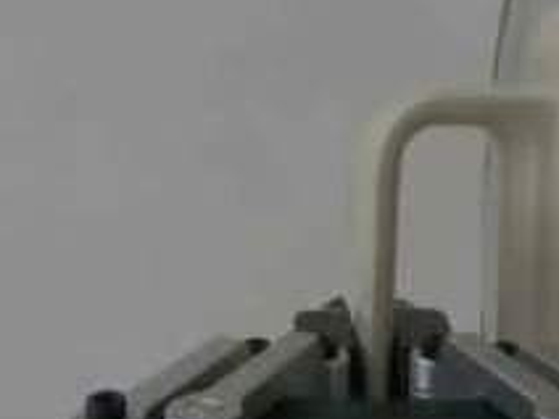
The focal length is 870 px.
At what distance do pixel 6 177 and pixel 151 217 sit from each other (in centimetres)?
9.8

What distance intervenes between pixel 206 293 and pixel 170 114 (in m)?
0.121

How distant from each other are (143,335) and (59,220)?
0.095 m

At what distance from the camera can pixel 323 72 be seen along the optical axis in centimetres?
56.1

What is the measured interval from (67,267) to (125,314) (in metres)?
0.050

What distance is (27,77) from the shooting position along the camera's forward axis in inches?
22.31

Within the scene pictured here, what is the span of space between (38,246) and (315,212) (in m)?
0.184

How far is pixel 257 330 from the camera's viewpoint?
59.6 cm

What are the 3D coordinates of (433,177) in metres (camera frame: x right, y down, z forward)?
(0.102, -0.021, 0.570)

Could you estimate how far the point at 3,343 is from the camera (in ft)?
1.978

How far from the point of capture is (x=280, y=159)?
57.3 cm

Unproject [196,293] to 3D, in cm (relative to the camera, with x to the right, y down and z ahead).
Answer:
(-5.4, 5.4, 59.2)

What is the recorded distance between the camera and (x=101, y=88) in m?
0.569

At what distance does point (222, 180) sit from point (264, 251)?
5.5 cm

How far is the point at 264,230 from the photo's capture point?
1.910ft

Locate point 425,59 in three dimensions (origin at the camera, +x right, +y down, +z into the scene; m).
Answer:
(0.096, -0.098, 0.555)

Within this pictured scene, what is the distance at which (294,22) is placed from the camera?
0.556 metres

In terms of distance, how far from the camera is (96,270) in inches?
23.30
